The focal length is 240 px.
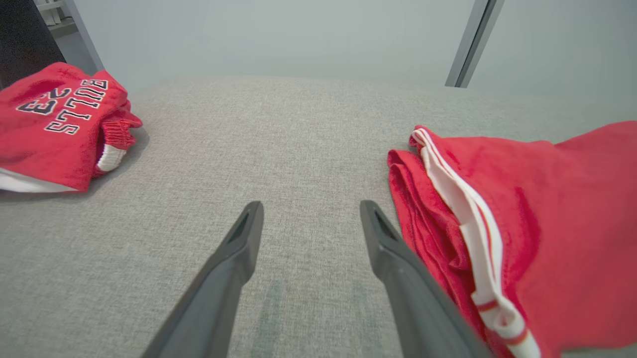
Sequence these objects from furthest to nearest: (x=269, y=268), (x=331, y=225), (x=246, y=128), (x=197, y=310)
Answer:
(x=246, y=128) > (x=331, y=225) > (x=269, y=268) > (x=197, y=310)

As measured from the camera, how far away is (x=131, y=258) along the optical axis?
15.2 centimetres

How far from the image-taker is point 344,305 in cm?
13.4

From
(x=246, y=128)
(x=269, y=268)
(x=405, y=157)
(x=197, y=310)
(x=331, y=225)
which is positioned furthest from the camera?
(x=246, y=128)

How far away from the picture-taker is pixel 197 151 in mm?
227

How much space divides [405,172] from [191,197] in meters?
0.16

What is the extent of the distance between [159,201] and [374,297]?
0.17m

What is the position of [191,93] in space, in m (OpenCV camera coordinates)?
(-0.173, -0.109, 0.336)

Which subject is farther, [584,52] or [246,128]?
[584,52]

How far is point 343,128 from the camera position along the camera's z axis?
25.6 centimetres

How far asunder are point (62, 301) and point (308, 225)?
150 mm

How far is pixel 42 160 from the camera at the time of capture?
170 mm

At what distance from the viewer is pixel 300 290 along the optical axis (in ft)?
0.46

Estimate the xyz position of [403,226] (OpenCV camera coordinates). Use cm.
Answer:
(5.7, 3.6, 16.3)

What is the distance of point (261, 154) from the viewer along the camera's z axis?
222 millimetres

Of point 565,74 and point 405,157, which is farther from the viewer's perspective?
point 565,74

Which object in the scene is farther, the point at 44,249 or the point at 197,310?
the point at 44,249

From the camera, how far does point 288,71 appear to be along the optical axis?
63.0cm

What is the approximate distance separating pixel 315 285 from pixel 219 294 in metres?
0.09

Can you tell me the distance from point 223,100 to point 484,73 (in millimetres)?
642

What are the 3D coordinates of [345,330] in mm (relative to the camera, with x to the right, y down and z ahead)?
(14, 82, 127)

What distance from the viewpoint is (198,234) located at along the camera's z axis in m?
0.16

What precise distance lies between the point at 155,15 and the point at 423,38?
2.078ft
